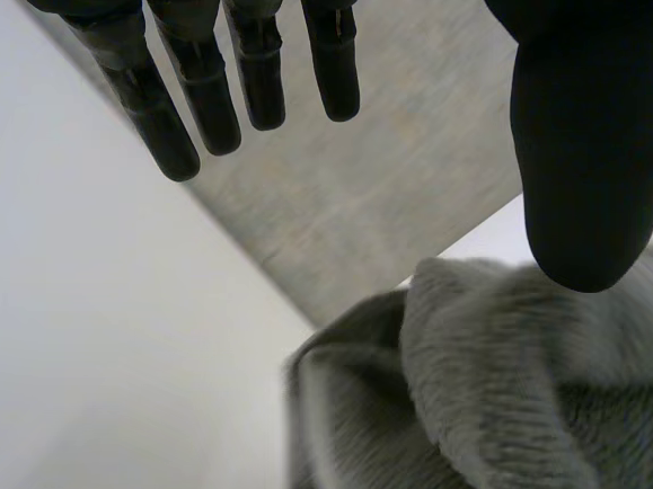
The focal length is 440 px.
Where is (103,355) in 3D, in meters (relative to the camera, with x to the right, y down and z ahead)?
(-0.183, 0.091, 0.365)

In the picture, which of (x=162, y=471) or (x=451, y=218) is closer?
(x=162, y=471)

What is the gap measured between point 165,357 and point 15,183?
0.198 meters

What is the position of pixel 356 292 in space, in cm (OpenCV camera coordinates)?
(4.1, 6.4, 59.0)

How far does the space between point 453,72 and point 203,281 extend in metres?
0.374

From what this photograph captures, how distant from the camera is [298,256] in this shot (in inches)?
22.85

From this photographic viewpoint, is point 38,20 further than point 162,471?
Yes

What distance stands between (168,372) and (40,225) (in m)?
0.167

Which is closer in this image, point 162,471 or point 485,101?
point 162,471

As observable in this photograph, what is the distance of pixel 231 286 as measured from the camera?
0.532 meters

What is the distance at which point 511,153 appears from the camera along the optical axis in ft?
1.748

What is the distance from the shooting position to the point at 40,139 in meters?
0.419

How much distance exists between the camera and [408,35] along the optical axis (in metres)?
0.500

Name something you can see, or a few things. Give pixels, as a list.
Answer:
- grey cloth (483,397)

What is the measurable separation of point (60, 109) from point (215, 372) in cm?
31.3

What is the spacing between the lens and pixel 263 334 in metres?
0.531

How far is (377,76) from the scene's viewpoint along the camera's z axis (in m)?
0.513

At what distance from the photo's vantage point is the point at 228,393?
448 millimetres
